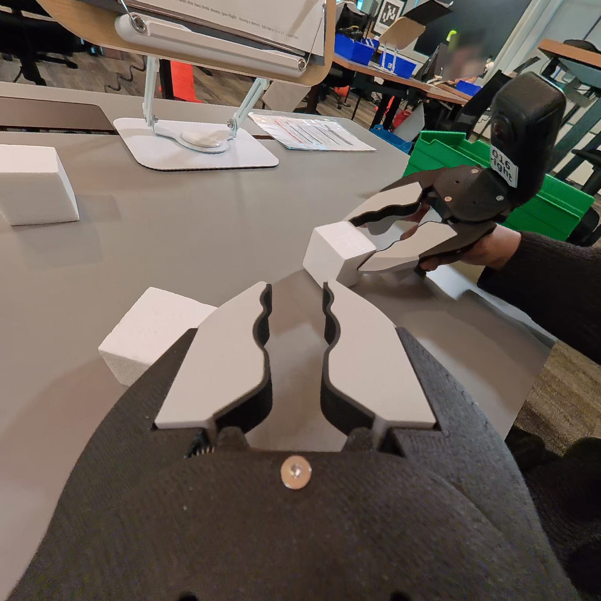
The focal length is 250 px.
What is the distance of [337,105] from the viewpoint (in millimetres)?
4208

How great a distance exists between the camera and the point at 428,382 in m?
0.073

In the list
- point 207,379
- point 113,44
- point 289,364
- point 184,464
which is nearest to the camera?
point 184,464

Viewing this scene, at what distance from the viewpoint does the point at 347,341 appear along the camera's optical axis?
87 millimetres

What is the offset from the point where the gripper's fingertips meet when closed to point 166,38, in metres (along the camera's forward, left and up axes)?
(0.101, 0.129, 0.245)

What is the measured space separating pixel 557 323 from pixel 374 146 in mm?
607

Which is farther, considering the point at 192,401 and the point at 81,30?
the point at 81,30

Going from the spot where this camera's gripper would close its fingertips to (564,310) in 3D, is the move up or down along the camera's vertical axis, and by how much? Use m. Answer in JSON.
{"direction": "down", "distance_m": 0.021}

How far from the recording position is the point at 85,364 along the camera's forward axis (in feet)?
0.555

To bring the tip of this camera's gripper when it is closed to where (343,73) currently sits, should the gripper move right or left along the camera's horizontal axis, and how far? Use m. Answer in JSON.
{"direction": "right", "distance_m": 0.354}

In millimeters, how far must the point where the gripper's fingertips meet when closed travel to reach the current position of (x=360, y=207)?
169

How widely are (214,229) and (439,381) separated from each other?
28.2 cm

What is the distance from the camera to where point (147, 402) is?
0.067 m

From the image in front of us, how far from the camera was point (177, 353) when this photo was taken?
0.269 ft

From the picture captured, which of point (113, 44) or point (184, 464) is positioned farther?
point (113, 44)

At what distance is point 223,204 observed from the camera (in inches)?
13.01

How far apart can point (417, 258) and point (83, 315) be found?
0.922ft

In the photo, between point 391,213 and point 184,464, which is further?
point 391,213

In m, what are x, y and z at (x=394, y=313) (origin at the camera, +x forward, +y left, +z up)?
(0.280, -0.105, -0.014)

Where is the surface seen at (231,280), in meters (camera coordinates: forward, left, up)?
(0.250, 0.069, 0.020)

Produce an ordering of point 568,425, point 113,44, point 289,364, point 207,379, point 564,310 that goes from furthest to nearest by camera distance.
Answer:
1. point 568,425
2. point 564,310
3. point 113,44
4. point 289,364
5. point 207,379

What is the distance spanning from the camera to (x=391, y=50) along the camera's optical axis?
2166 mm

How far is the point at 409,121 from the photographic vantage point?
277.8 centimetres

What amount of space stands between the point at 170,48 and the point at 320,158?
0.325 metres

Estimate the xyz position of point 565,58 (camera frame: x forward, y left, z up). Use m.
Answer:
(1.145, -1.202, 1.098)

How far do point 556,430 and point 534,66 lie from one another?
19.928 ft

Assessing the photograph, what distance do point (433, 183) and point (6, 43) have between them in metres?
2.134
